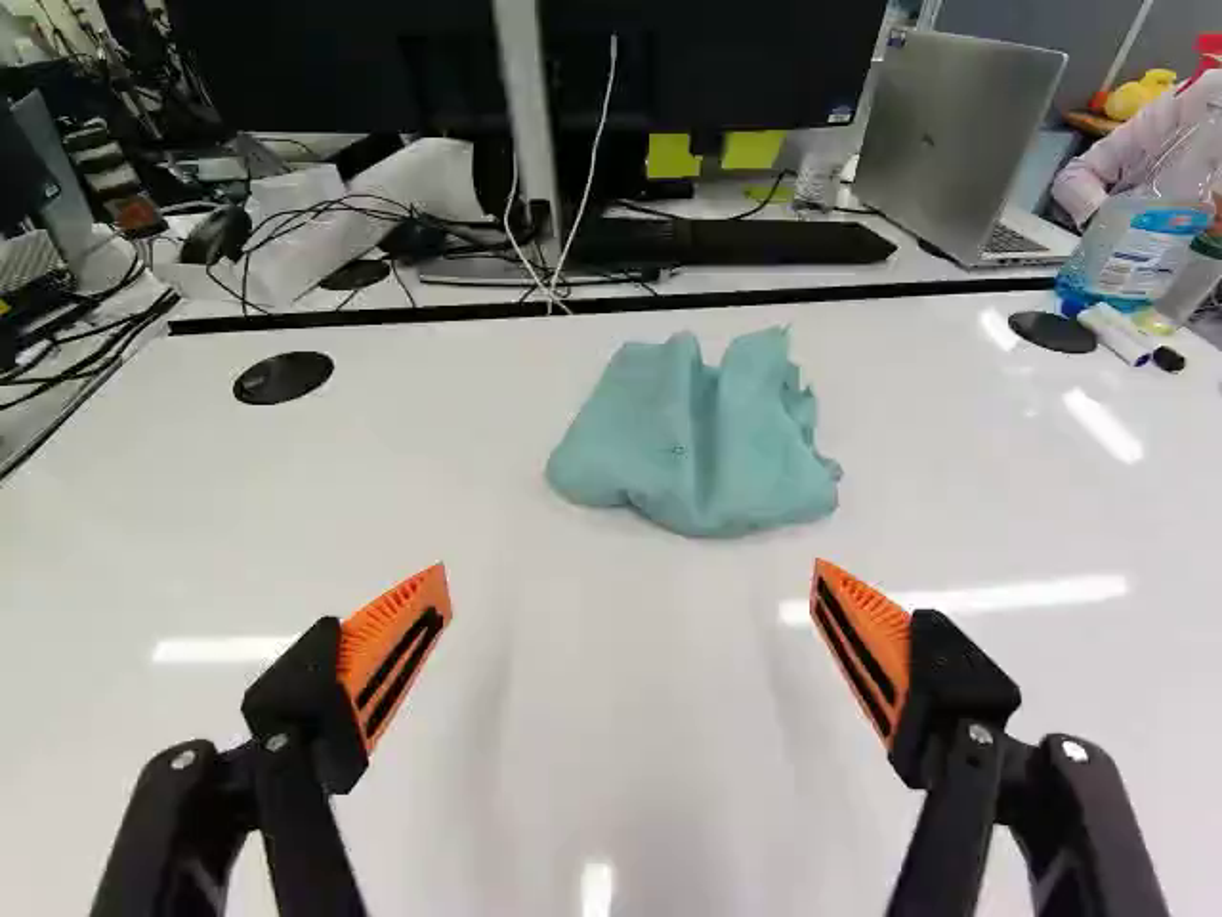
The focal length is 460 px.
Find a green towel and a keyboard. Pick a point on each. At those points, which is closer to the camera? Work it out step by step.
Green towel: pixel (692, 444), depth ≈ 34.1 cm
Keyboard: pixel (734, 243), depth ≈ 60.6 cm
Comparison: 34.1 < 60.6
Closer: green towel
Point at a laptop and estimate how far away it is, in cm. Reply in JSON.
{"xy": [965, 142], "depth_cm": 56.2}
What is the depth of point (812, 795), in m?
0.214
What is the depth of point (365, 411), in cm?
39.6
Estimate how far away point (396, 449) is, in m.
0.366
